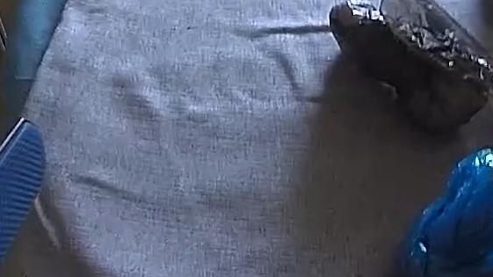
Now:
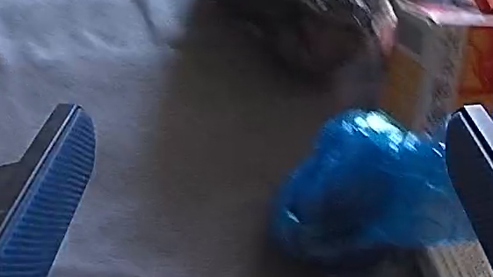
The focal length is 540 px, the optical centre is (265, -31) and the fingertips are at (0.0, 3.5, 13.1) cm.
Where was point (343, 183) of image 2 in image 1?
[471, 214]
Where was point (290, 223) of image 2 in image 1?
[421, 255]
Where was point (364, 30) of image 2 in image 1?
[489, 87]
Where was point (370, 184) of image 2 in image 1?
[492, 214]
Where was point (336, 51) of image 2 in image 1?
[463, 107]
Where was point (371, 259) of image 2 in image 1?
out of view
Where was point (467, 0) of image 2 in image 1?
out of view
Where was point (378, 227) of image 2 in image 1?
out of view
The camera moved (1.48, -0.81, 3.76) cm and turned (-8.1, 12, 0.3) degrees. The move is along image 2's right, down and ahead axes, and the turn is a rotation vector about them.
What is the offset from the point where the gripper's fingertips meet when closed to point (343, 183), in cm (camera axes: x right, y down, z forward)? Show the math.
In image 1: (471, 214)
Lens distortion: too large to triangulate
Estimated depth ≈ 19.9 cm
Right of the camera ≈ 3.1 cm
Down from the camera ≈ 8.4 cm
From the fingertips = (right, down, depth) - fingertips = (3.1, 8.4, 19.9) - (0.0, 3.5, 13.1) = (3.1, 4.9, 6.8) cm
Would closing now pinch that exact spot? no
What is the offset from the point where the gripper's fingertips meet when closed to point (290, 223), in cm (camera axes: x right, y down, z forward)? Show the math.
In image 1: (421, 255)
Lens distortion: too large to triangulate
Estimated depth ≈ 21.6 cm
Right of the camera ≈ 1.1 cm
Down from the camera ≈ 11.0 cm
From the fingertips = (right, down, depth) - fingertips = (1.1, 11.0, 21.6) - (0.0, 3.5, 13.1) = (1.1, 7.5, 8.5) cm
Would closing now pinch that exact spot? no
